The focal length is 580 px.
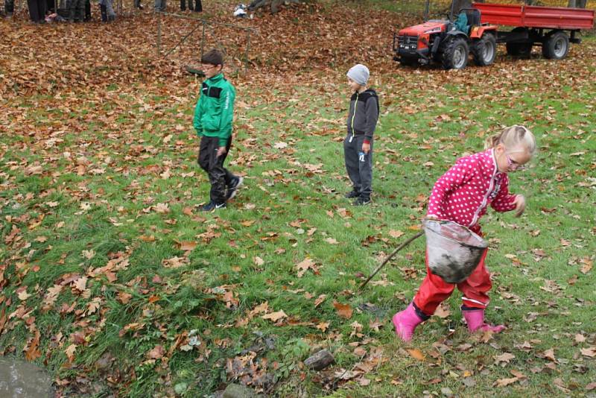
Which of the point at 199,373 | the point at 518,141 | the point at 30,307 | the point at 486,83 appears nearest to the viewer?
the point at 518,141

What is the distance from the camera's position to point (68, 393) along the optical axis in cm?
509

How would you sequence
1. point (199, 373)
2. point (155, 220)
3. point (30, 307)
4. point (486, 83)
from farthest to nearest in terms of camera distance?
point (486, 83) > point (155, 220) > point (30, 307) > point (199, 373)

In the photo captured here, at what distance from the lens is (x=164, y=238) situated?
641 cm

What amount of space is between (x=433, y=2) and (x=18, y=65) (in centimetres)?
2319

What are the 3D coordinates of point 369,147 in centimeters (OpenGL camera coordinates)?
(87, 64, -712)

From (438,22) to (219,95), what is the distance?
11073 millimetres

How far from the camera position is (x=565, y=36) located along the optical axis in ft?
59.0

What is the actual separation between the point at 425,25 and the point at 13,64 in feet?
33.8

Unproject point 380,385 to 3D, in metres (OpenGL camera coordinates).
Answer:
(0.59, -1.35, -4.18)

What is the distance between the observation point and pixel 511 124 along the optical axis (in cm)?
1077

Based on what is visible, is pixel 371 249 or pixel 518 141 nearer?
pixel 518 141

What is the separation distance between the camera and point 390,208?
738 cm

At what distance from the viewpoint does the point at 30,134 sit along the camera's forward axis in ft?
31.6

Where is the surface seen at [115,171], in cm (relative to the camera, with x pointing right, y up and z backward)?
(-264, 39, -841)

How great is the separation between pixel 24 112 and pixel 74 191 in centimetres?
387

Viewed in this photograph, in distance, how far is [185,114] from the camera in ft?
36.4

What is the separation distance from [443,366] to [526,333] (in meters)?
0.90

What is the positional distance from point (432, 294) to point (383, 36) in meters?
17.1

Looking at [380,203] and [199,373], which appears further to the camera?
[380,203]

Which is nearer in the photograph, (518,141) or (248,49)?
(518,141)

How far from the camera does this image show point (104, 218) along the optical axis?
23.0 ft

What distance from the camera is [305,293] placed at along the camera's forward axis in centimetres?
545
